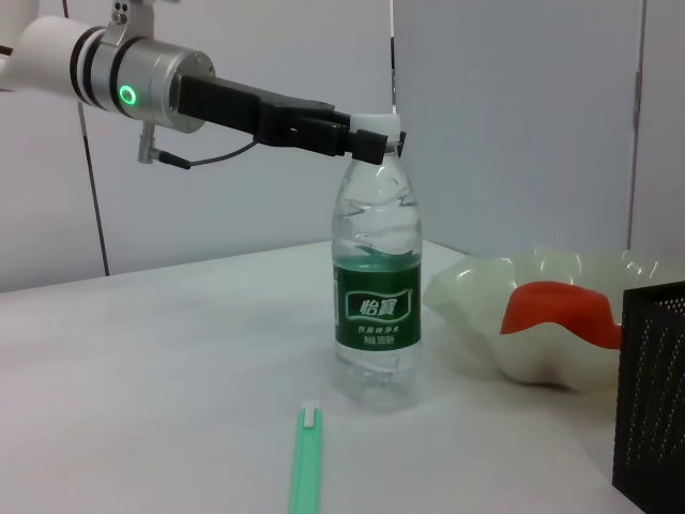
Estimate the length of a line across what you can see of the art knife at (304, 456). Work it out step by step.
True size: about 1.5 cm
Edges: (293, 456), (320, 458)
Size in pixels = sqrt((320 - 293)^2 + (458 - 456)^2) = 27 px
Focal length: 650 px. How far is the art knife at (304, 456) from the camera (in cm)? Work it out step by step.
Depth = focal length * true size / size in pixels = 650 * 1.5 / 27 = 36.1 cm
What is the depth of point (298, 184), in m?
0.877
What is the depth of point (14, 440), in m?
0.424
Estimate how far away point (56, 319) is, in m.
0.644
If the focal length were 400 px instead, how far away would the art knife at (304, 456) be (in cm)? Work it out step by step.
Depth = focal length * true size / size in pixels = 400 * 1.5 / 27 = 22.2 cm
